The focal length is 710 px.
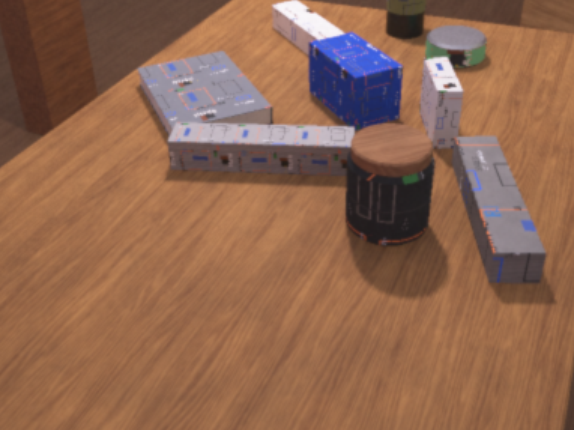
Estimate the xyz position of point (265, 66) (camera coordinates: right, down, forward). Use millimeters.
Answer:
(-33, -222, 1053)

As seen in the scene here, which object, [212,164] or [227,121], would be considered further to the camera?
[227,121]

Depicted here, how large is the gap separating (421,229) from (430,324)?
11.3cm

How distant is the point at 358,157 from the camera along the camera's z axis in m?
0.67

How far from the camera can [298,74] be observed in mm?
1029

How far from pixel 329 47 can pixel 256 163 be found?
0.697ft

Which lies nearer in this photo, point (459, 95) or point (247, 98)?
point (459, 95)

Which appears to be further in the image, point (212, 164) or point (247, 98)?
point (247, 98)

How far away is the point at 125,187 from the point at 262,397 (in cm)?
33.8

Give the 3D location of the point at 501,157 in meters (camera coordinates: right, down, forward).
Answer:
(0.230, -0.063, 0.775)

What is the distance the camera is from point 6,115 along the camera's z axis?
2.33 meters

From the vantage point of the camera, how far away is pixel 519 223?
684mm

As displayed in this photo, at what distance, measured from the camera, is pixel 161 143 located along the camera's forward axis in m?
0.88

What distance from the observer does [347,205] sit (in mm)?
720

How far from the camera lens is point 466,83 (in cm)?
99.2

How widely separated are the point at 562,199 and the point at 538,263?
0.485 feet

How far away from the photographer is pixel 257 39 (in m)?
1.13
